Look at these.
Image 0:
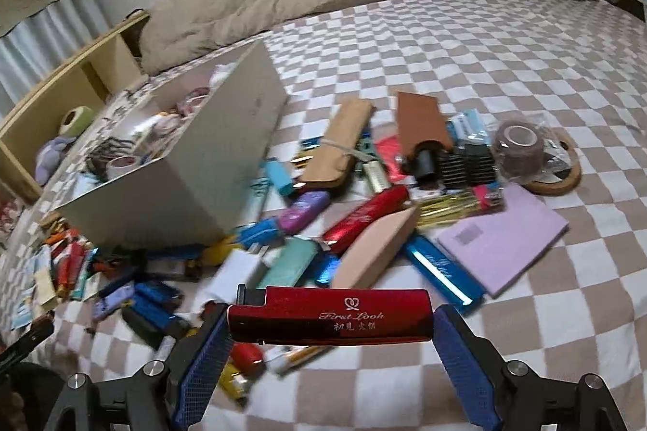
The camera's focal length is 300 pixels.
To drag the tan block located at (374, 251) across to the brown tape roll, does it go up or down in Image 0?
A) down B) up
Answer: B)
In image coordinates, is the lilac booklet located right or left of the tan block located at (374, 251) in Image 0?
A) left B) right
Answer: B)
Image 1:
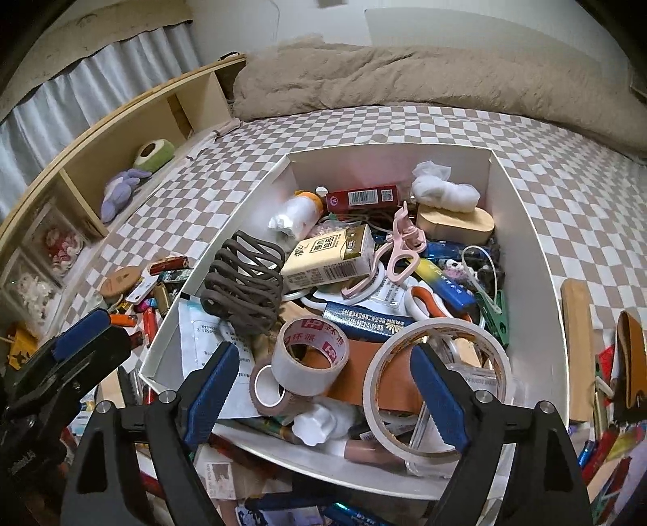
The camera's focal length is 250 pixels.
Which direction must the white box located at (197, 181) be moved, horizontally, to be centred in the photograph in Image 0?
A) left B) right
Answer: B)
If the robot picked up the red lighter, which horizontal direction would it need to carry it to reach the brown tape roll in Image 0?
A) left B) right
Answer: B)
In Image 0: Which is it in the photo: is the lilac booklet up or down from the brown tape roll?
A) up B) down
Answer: B)
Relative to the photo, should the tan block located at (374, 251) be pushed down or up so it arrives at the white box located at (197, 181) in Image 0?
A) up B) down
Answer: A)
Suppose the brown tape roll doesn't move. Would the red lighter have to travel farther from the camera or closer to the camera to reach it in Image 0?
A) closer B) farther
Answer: B)
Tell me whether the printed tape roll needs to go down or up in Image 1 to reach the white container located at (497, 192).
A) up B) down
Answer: A)
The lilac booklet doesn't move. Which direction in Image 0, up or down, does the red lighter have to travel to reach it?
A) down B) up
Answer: B)
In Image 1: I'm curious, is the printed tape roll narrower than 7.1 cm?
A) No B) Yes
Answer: B)
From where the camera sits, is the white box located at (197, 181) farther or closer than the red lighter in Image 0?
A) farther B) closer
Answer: A)
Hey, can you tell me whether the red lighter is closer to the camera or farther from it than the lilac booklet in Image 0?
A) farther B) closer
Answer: B)
